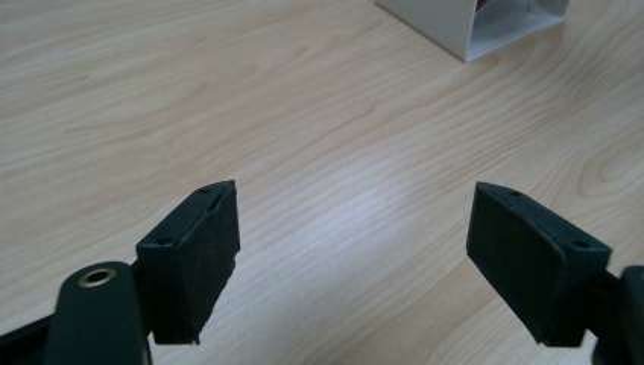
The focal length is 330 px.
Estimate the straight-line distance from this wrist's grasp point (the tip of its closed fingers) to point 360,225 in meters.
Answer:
0.073

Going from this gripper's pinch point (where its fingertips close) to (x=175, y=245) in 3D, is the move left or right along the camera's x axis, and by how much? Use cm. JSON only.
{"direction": "left", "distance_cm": 3.9}

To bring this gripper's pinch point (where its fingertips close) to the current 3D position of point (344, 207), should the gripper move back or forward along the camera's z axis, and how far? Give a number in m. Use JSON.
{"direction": "forward", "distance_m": 0.076}

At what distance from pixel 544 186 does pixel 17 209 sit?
311 mm

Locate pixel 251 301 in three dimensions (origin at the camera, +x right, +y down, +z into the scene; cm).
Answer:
(-3.4, 5.7, 15.8)

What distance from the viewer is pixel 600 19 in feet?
1.062

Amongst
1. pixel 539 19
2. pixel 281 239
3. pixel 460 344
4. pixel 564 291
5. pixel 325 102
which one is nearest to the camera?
pixel 564 291

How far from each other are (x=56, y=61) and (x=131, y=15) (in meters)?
0.083

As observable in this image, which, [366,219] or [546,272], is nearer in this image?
[546,272]

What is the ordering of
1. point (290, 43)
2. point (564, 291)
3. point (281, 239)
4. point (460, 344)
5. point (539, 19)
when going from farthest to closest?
point (539, 19), point (290, 43), point (281, 239), point (460, 344), point (564, 291)

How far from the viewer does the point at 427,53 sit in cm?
28.3

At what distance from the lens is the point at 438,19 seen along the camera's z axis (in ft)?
0.912

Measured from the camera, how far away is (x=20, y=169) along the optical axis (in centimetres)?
20.3

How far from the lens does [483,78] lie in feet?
0.868

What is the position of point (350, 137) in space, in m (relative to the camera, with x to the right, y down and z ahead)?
(0.019, -0.031, 0.223)

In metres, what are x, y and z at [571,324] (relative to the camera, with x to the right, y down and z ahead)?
(0.052, 0.029, 0.068)

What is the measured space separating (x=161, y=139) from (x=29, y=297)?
0.361 ft

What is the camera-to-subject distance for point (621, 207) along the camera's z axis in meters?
0.193

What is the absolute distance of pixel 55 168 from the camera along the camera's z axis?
20.4cm

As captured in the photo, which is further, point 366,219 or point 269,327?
point 366,219

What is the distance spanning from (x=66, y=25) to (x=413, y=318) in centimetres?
38.0

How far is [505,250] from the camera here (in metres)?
0.082

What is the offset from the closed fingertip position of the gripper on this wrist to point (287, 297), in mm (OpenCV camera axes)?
(-26, 48, 46)

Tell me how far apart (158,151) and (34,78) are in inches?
5.55

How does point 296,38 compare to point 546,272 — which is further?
point 296,38

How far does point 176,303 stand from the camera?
2.74 inches

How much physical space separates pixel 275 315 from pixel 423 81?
0.672ft
